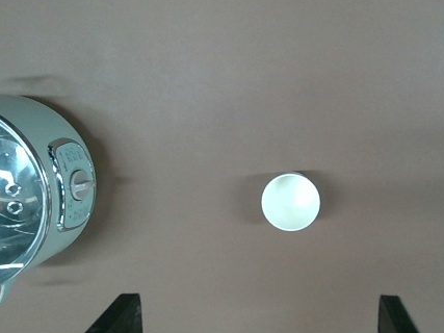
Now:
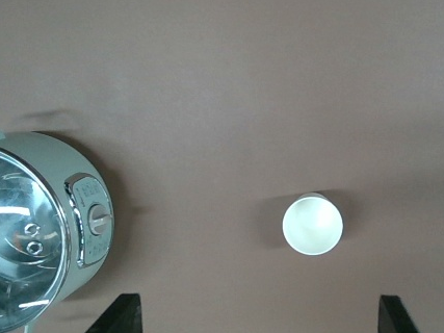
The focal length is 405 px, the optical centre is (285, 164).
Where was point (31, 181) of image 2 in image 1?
[15, 144]
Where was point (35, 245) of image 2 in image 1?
[16, 204]
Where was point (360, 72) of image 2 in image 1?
[346, 56]
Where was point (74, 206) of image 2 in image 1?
[57, 171]
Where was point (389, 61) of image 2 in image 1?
[375, 48]
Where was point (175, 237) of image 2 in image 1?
[156, 209]
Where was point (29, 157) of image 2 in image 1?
[14, 119]
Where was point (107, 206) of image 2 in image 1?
[90, 173]
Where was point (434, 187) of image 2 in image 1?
[411, 173]
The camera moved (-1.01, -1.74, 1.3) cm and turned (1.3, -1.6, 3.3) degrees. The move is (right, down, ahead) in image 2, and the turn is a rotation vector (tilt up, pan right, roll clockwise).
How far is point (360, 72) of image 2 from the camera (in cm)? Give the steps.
In image 1: (346, 56)
Lens distortion: small
Corrected for the turn = (346, 56) rotated by (-1.3, 1.6, -3.3) degrees = (351, 62)
Parallax in y = 62 - 72 = -10 px
Pixels from centre = 62 - 164 = -102 px
Depth = (focal length * move down - pixels from centre * move ahead) / parallax = (405 * (-1.74) - (-102) * 1.3) / (-10) = (-704.7 - (-132.6)) / (-10) = -572.1 / (-10) = 57.2 cm
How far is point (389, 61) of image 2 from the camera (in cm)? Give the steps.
In image 1: (375, 48)
Lens distortion: small
Corrected for the turn = (375, 48) rotated by (-1.3, 1.6, -3.3) degrees = (380, 52)
Parallax in x = 380 - 389 = -9 px, too small to triangulate
Depth by eye ~ 57.1 cm
